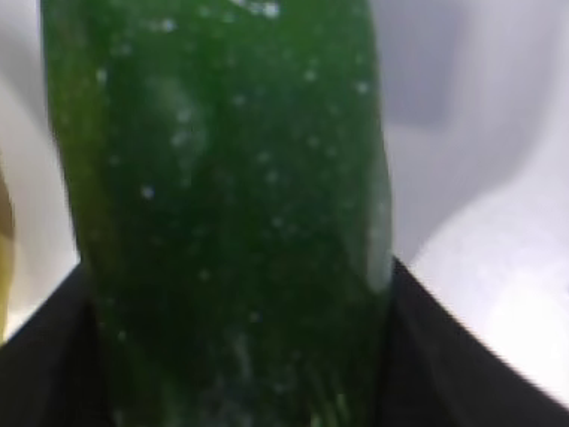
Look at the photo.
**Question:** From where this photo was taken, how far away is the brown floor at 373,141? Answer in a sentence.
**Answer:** I can't answer that: there isn't a brown floor in the photo.

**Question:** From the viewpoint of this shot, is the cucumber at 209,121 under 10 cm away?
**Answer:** Yep.

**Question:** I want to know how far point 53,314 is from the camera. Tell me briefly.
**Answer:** Estimated at 9.7 cm.

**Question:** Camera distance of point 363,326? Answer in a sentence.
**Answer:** Its depth is about 9.5 cm.

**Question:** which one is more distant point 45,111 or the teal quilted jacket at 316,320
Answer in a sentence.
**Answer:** I don't see any teal quilted jacket in this image.

